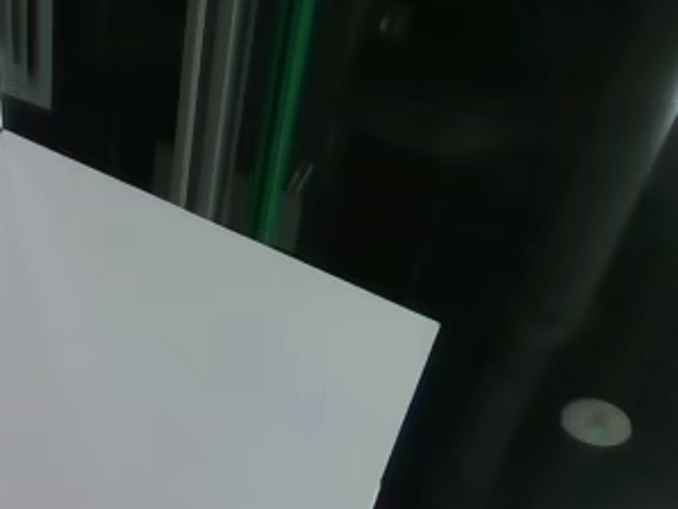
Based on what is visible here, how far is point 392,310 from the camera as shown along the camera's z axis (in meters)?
1.10

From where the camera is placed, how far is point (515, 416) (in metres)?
3.67

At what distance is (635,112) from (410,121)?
56.0 cm

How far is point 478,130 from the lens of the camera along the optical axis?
119.11 inches

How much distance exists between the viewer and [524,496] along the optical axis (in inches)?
160.81

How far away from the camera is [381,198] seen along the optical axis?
128.49 inches

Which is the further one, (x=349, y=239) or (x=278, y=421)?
(x=349, y=239)

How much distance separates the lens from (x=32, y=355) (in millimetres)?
973

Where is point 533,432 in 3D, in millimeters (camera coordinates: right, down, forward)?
(546, 502, 3905)

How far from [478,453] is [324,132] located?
116.9 centimetres

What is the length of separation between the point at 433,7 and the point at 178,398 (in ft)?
6.48

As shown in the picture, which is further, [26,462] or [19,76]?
[19,76]

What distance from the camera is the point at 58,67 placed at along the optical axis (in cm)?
309.1

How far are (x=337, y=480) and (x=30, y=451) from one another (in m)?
0.21

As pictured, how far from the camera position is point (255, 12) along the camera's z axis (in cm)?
264.5

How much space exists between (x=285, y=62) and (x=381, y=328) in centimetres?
167.8

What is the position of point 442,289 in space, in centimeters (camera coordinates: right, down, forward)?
(25.3, 8.6, 338.8)

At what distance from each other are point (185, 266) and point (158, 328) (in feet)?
0.22

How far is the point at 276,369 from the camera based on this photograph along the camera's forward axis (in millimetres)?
1027

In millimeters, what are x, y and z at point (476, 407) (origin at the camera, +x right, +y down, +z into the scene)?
(364, 407, 3676)
